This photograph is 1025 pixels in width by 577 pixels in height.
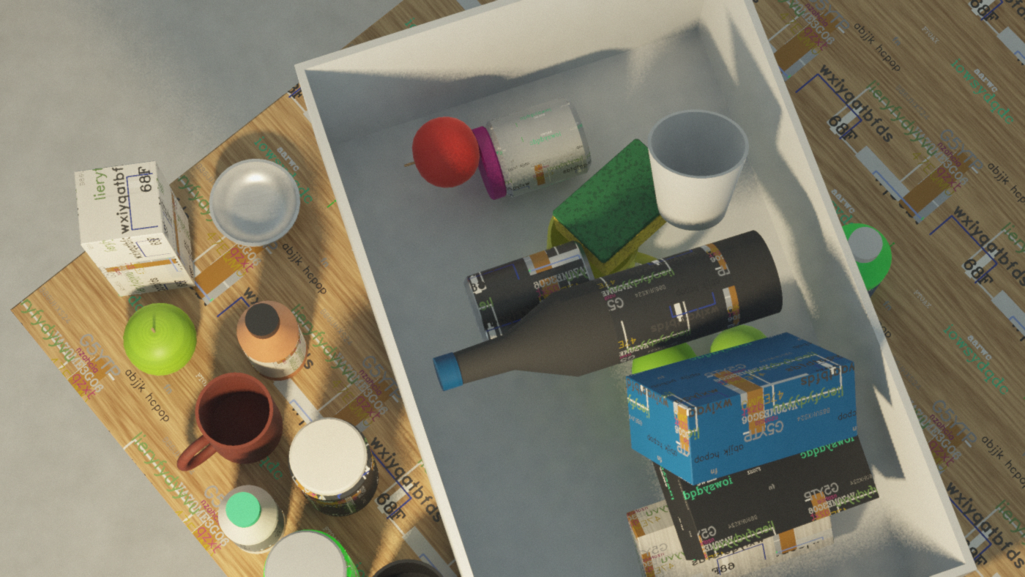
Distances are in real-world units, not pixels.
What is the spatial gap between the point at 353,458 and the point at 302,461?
45 millimetres

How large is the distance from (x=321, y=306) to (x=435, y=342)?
116 mm

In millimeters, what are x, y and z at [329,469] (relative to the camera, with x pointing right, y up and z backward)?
(-160, -158, -1772)

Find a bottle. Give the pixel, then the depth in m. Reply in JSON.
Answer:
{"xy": [272, 340], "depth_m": 1.819}

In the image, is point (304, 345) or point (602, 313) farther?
point (304, 345)

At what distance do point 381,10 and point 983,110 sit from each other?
1.128 metres

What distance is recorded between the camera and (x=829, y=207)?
5.704 ft

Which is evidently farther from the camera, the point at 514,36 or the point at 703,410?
the point at 514,36

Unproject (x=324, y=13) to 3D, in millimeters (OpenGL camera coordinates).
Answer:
(-268, 392, -2887)

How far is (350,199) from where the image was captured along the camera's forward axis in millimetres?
1967

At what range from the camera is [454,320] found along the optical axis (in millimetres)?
1937

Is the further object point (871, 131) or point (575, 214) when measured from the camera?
point (871, 131)

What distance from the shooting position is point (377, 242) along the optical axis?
1956mm

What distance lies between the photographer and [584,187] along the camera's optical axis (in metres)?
1.837

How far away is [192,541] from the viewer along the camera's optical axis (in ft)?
8.861

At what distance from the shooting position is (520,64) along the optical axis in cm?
193.8

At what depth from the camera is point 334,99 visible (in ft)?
6.111

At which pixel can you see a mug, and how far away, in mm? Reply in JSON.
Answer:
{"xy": [234, 422], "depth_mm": 1912}

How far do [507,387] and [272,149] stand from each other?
331 mm
